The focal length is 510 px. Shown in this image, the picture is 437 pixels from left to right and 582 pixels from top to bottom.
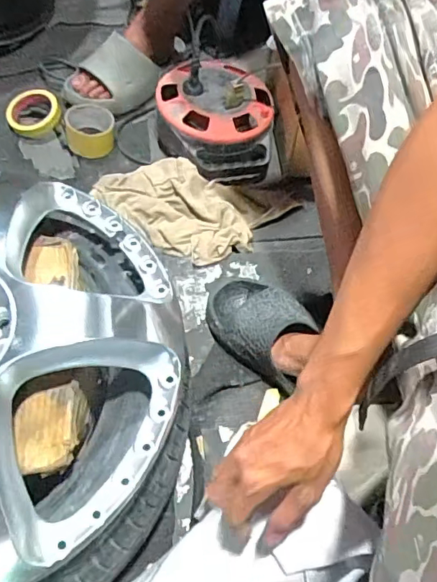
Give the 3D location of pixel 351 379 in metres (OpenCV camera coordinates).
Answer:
(0.105, 0.070, 0.400)

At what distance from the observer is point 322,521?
495 mm

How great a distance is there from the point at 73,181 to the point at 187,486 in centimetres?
54.9

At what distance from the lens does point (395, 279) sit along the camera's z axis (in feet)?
1.235

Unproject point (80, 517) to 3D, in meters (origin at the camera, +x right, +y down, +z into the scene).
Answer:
(-0.109, 0.181, 0.394)

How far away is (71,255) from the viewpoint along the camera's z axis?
0.536 meters

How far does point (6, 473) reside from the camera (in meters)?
0.390

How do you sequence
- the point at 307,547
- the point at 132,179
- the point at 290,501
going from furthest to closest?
the point at 132,179
the point at 307,547
the point at 290,501

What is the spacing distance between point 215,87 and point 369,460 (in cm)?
65.2

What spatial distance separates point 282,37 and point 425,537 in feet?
1.519

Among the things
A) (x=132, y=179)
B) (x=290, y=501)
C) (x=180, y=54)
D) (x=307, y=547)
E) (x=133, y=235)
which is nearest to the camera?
(x=290, y=501)

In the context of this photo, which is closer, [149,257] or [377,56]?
[377,56]

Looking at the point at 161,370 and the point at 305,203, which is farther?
the point at 305,203

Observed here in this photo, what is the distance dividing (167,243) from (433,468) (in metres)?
0.591

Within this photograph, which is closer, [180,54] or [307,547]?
[307,547]

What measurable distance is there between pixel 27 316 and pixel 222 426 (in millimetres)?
313

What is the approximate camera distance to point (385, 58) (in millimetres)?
452

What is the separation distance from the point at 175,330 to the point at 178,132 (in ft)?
1.300

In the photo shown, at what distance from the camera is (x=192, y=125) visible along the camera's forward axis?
849mm

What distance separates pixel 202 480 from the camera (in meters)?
0.607

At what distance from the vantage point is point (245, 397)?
2.232ft

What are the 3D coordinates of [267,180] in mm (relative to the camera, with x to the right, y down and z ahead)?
(84, -190, 891)

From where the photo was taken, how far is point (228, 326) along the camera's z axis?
2.258ft
